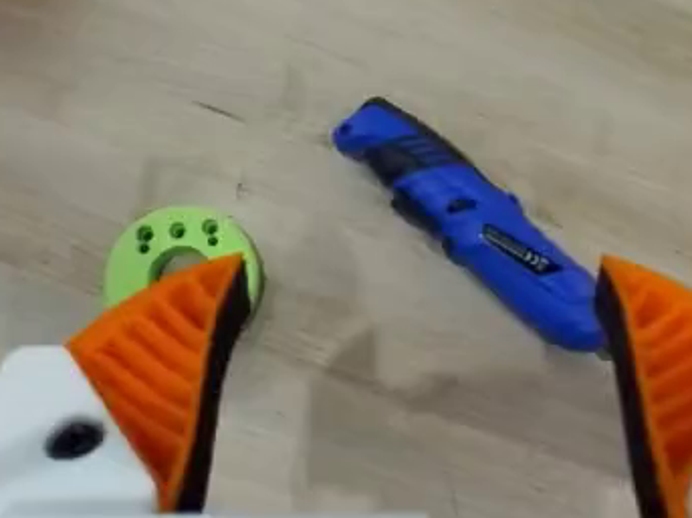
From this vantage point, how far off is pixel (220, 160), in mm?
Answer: ~475 mm
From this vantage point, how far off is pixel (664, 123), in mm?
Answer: ~472 mm
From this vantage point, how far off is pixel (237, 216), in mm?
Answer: ~469 mm
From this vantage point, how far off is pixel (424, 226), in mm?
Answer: ~440 mm
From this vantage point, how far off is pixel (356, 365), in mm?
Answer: ~451 mm
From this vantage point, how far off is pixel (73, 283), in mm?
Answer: ~464 mm
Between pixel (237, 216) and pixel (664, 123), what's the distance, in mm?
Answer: ~286 mm
